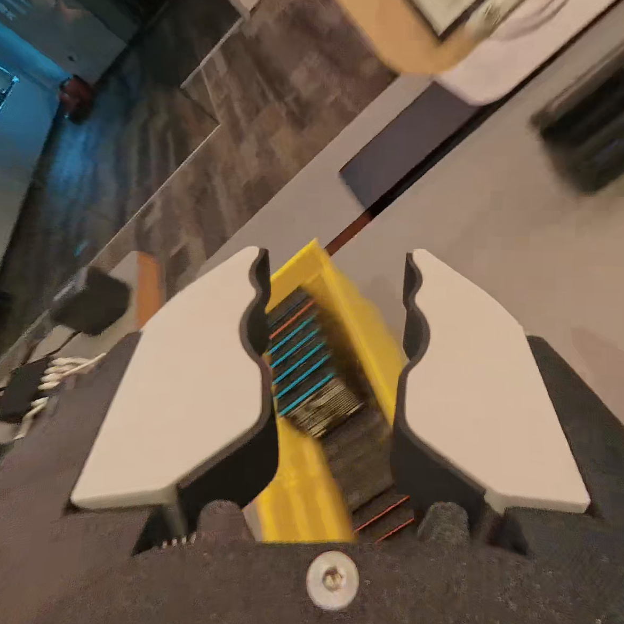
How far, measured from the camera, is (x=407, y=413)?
2.93 inches

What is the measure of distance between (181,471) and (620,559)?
6.1 cm

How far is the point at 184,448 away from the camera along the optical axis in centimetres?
7.1

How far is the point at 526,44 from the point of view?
0.41 meters

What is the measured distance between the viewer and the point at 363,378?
1.095ft

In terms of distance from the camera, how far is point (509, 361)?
84 mm

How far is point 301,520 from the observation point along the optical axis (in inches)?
10.97

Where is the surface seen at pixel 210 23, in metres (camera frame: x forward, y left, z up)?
(3.891, 0.925, 2.699)

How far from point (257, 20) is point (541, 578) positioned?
3.89 m

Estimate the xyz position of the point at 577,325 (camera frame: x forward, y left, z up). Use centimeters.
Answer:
(28.2, -18.3, -0.8)

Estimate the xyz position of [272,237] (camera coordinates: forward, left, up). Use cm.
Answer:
(56.6, 4.8, 10.1)

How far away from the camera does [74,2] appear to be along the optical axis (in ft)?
15.02

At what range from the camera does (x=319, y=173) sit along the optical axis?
1.830ft

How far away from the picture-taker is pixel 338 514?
0.30 meters

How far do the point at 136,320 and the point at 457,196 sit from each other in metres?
0.38
